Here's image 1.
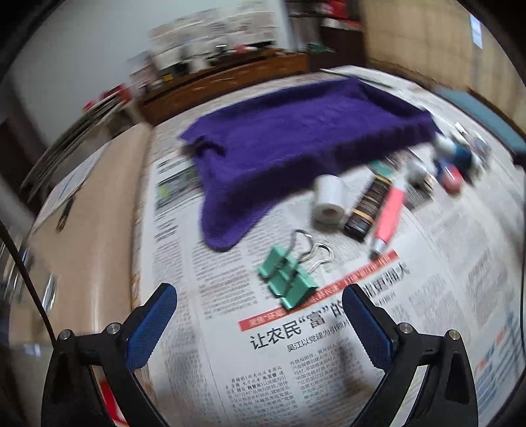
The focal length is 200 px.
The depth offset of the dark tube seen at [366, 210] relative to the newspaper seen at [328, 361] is 4.6 cm.
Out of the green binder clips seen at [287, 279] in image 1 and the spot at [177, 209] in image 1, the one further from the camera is the spot at [177, 209] in image 1.
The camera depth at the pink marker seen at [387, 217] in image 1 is 14.6 cm.
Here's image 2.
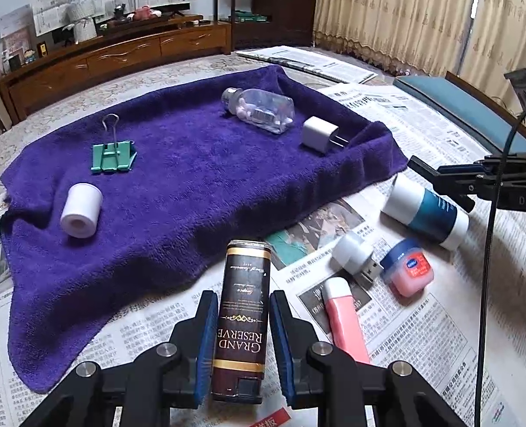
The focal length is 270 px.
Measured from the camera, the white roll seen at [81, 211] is 15.4 cm away.
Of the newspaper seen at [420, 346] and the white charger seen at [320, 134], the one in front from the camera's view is the newspaper.
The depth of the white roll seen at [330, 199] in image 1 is 15.0 cm.
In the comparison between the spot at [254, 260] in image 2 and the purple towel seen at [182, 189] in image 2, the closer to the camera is the spot at [254, 260] in image 2.
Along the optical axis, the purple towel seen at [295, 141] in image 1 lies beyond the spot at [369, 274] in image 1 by 11.1 cm.
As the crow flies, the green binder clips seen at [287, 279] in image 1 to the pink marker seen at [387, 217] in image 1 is 10.0 cm.
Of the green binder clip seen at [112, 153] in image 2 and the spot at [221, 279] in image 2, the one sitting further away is the green binder clip seen at [112, 153] in image 2.
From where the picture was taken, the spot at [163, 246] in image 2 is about 13.5 cm away.
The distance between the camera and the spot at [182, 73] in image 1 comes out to 148.2 cm.
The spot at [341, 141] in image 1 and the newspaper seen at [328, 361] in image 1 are 19.6 cm apart.
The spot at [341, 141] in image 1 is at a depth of 18.1 cm.
